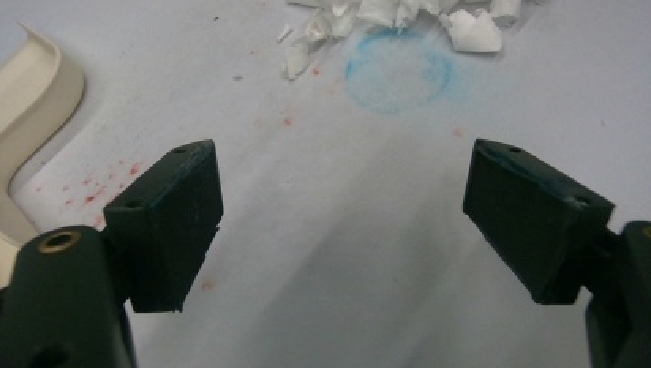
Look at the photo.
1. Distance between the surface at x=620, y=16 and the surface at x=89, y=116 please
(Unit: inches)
About 10.0 inches.
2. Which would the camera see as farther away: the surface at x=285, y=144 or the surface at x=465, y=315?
The surface at x=285, y=144.
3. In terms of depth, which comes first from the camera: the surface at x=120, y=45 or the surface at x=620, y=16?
The surface at x=620, y=16.
